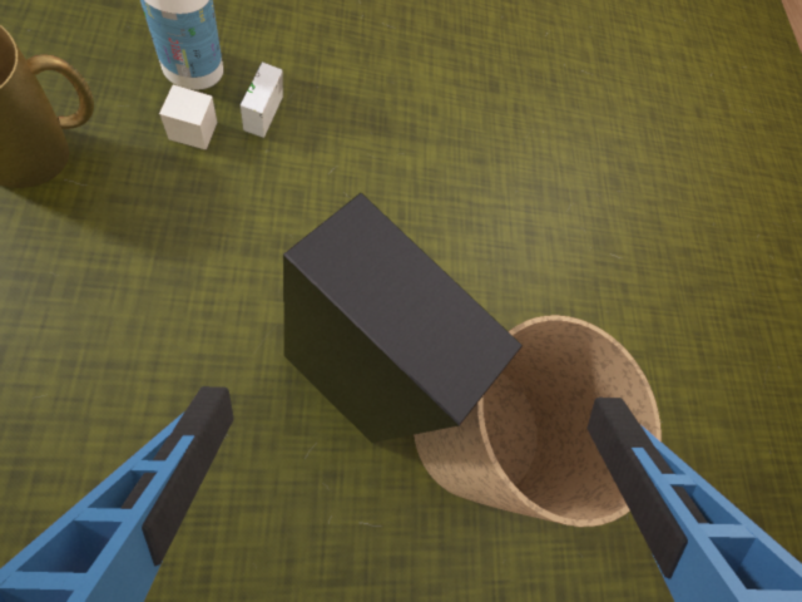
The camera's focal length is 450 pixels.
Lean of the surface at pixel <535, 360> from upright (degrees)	1
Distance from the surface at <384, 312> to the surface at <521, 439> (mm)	264
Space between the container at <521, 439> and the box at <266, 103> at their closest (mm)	285
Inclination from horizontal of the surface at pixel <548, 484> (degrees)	89
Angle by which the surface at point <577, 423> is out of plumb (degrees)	1
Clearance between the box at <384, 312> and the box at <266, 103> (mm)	195
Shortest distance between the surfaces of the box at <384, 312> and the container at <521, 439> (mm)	6
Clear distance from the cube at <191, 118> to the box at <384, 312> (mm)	199
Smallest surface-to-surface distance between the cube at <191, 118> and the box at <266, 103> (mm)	26
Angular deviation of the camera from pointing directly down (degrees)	24
